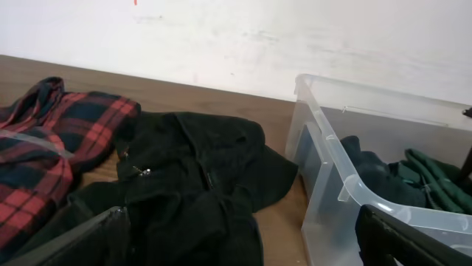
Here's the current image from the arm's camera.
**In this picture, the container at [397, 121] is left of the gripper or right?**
Right.

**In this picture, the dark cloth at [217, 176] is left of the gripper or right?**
Left.

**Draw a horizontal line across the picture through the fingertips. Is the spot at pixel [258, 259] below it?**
Yes.

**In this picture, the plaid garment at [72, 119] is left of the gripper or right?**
Left.

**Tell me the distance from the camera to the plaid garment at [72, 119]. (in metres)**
0.32 metres.

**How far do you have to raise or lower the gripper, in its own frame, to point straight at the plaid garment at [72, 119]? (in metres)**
0.05 metres down.

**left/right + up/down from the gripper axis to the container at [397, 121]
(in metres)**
0.27 metres right, then 0.09 metres down.

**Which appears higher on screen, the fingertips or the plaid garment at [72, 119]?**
The plaid garment at [72, 119].

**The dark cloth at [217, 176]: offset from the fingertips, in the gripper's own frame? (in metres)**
0.02 metres left, then 0.08 metres down, then 0.14 metres forward.

